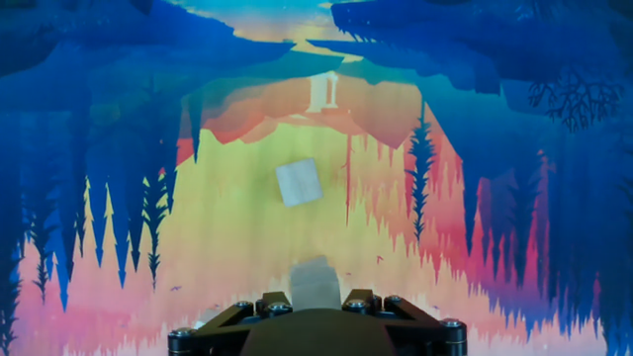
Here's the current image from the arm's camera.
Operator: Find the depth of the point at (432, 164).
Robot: about 359mm
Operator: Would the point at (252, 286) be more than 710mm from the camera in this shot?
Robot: no
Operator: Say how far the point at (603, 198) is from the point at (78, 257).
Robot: about 423mm
